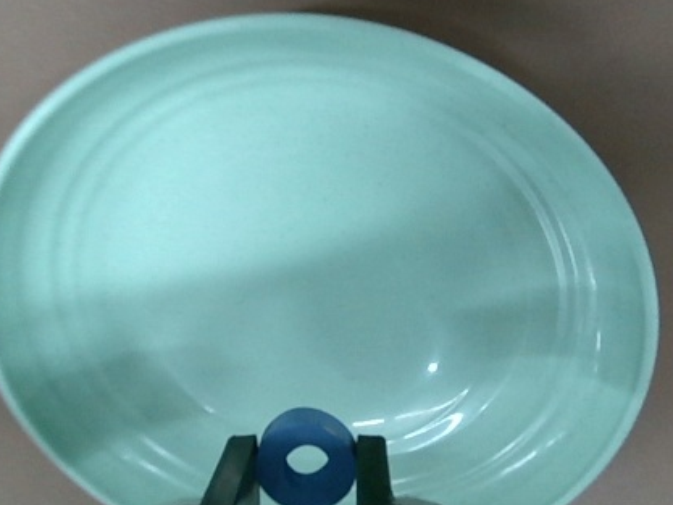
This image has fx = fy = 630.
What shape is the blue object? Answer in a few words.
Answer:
A ring with a round hole
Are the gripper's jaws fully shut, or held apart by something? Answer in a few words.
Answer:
Held apart by an object
What's the range from the camera to the green plate near <307, 197>? (in centimeters)
Answer:
18 cm
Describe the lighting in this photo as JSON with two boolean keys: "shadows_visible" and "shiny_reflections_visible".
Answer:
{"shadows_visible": true, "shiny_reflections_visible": true}
